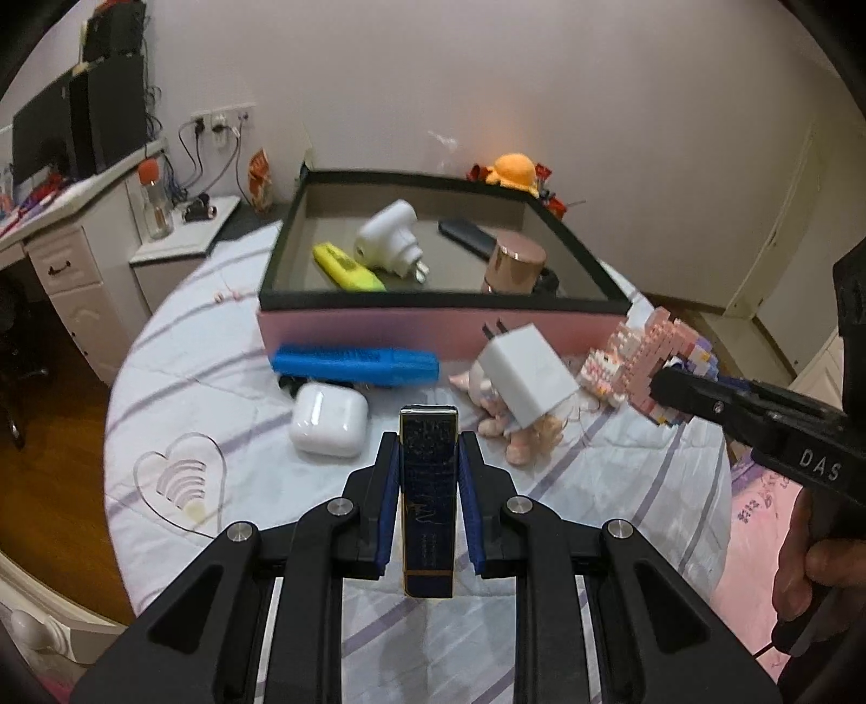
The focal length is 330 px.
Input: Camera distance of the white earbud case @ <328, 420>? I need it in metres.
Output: 0.175
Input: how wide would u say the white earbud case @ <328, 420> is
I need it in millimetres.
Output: 43
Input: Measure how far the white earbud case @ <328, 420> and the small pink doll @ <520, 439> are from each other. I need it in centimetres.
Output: 11.4
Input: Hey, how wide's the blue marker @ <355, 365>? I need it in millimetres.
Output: 22
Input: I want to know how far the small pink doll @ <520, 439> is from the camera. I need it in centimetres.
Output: 19.4
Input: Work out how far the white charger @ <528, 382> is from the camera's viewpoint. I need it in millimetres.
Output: 172
